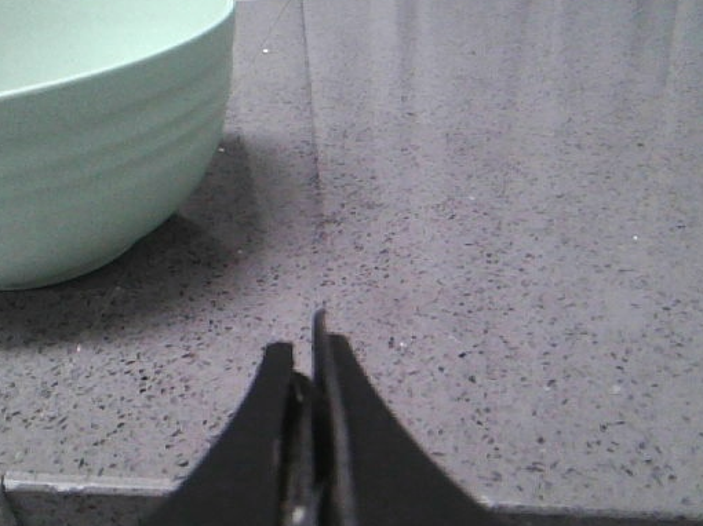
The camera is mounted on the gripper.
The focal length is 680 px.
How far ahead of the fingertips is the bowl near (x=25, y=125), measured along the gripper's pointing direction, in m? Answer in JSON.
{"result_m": 0.098}
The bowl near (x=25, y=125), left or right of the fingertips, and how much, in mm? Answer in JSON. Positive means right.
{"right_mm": -83}
